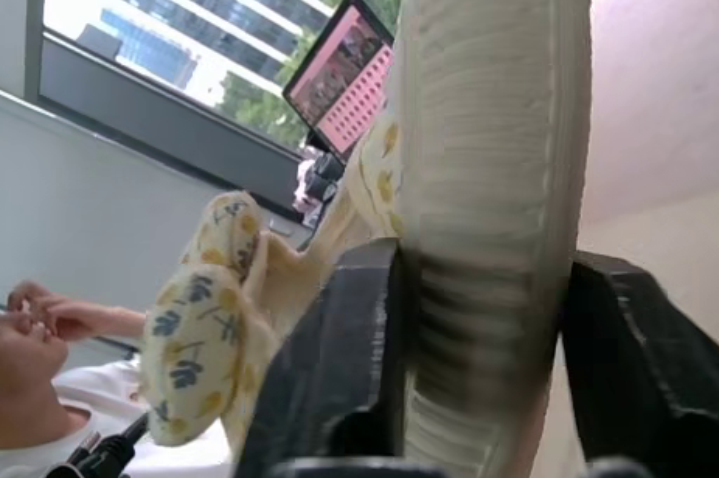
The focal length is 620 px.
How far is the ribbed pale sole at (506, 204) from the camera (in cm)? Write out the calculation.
Actual span ≈ 2.7 cm
Opposite edges: (401, 204), (580, 204)
Span in the image = 580 − 401 = 179 px
Distance = focal length × actual span / span in the image = 620 × 2.7 / 179 = 9.4 cm
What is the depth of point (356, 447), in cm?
6.8
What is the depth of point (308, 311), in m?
0.077
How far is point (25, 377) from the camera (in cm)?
84.9
